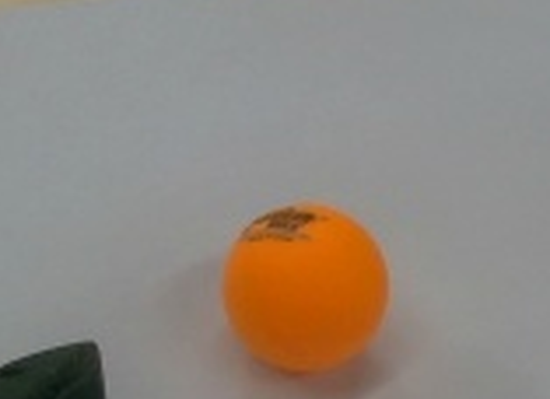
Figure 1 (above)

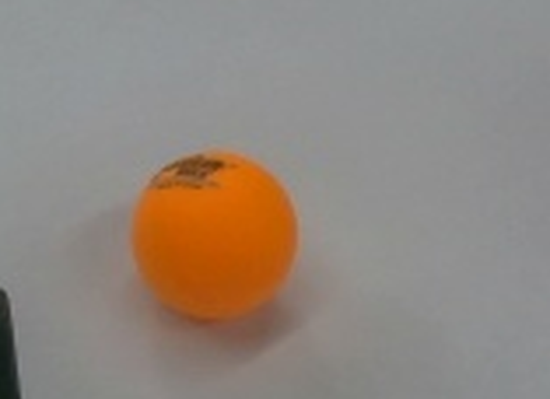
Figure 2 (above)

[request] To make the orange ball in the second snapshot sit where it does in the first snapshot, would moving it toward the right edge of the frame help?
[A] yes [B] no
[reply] [A]
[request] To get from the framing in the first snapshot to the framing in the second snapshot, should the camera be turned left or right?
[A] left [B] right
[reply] [B]
